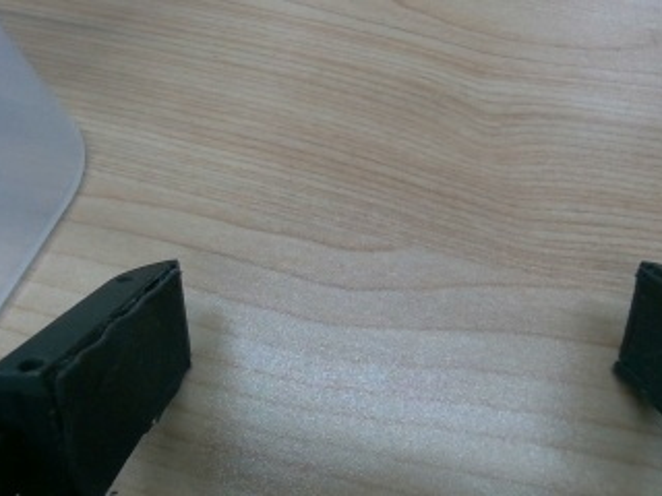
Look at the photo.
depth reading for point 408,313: 100 mm
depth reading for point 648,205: 108 mm
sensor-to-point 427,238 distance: 109 mm
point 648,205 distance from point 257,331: 101 mm
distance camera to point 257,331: 101 mm
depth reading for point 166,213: 118 mm
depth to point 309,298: 104 mm
